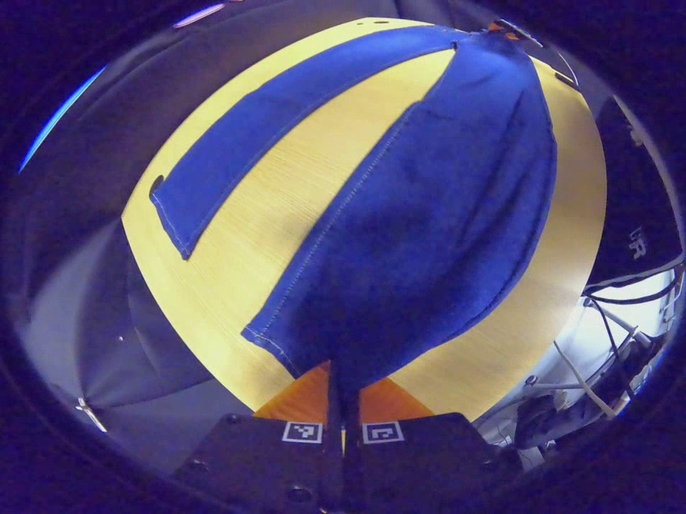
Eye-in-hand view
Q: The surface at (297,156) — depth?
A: The depth is 8.4 in.
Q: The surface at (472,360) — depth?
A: The depth is 5.9 in.
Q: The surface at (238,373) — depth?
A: The depth is 7.8 in.
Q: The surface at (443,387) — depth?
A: The depth is 5.9 in.
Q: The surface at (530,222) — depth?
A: The depth is 5.4 in.
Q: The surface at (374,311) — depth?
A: The depth is 6.7 in.
